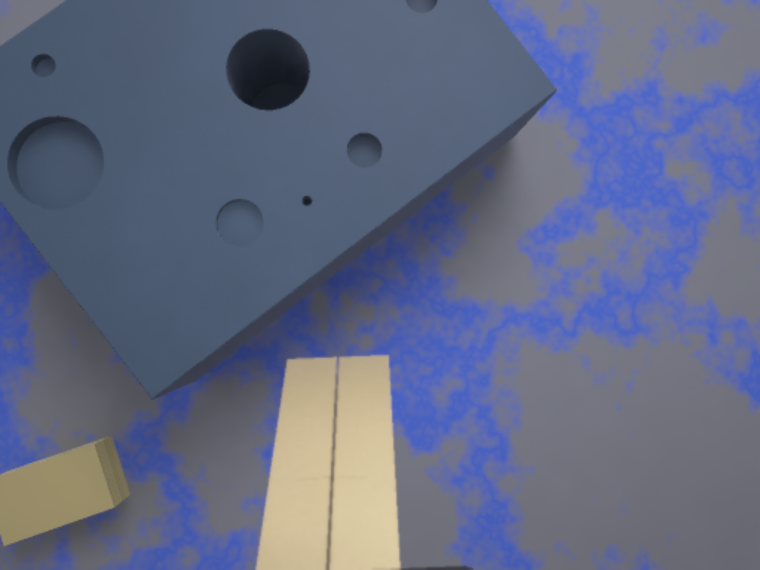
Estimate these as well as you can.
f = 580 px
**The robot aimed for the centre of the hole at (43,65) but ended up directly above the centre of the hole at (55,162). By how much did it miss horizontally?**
1.6 inches

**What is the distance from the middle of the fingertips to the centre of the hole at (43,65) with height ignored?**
6.6 inches

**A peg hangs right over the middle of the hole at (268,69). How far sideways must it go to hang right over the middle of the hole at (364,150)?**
2.0 inches

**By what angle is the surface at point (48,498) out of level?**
0°

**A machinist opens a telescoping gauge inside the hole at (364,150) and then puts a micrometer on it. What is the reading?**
0.6 inches

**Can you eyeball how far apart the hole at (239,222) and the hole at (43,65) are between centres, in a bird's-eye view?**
4.0 inches

